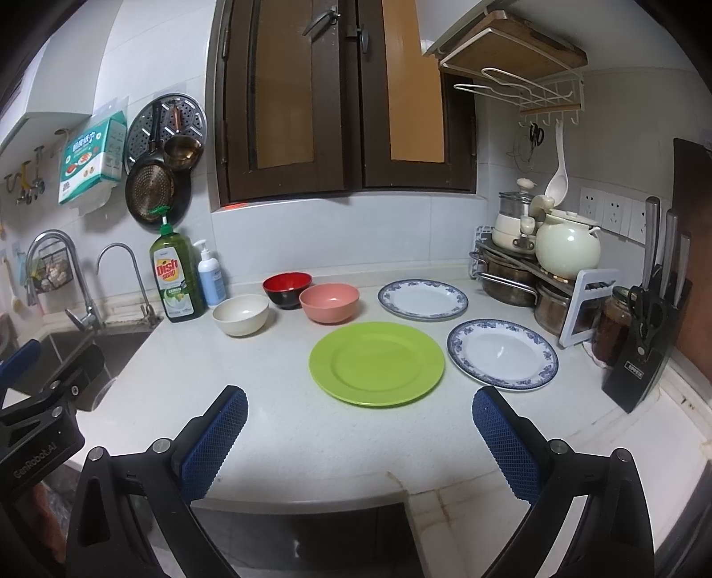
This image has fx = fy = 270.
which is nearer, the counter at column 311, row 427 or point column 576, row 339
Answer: The counter at column 311, row 427
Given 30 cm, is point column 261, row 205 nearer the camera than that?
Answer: No
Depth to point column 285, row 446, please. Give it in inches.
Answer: 11.8 in
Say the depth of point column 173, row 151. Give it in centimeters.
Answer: 45.6 cm
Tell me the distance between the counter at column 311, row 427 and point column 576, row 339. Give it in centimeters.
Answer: 52.6 cm
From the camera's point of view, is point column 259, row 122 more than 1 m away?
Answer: No
